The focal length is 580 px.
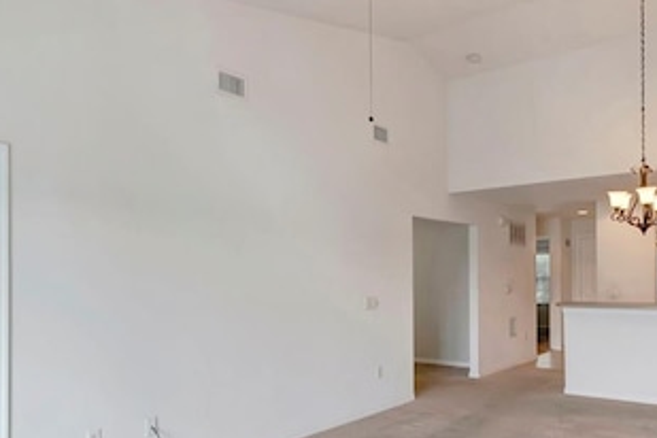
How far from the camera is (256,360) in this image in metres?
4.45

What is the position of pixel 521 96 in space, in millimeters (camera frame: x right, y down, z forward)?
(2161, -1337, 6374)

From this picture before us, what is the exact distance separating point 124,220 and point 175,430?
4.74 feet

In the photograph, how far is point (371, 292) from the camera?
554 centimetres

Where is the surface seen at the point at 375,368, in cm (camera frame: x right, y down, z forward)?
(47, 148, 555)

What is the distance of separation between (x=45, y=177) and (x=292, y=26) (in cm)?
240

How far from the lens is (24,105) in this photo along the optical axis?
11.3 feet

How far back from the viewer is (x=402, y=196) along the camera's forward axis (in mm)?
6092

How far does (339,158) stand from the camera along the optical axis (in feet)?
17.6

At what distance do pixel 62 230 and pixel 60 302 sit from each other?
0.42 m

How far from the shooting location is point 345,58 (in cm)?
550

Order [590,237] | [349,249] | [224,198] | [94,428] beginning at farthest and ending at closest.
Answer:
1. [590,237]
2. [349,249]
3. [224,198]
4. [94,428]

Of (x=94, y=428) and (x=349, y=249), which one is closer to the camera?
(x=94, y=428)

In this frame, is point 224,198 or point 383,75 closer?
point 224,198

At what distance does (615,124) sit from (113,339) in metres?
4.98

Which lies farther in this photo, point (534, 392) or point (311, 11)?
point (534, 392)

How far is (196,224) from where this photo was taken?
4.17m

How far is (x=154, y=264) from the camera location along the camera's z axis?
390 centimetres

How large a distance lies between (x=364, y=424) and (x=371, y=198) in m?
2.13

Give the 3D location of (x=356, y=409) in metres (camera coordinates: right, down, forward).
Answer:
(0.27, 1.79, 5.29)

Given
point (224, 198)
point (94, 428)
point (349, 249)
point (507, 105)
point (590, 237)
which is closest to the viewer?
point (94, 428)

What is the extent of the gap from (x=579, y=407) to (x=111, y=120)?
194 inches

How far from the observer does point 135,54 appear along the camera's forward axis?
3.94 m
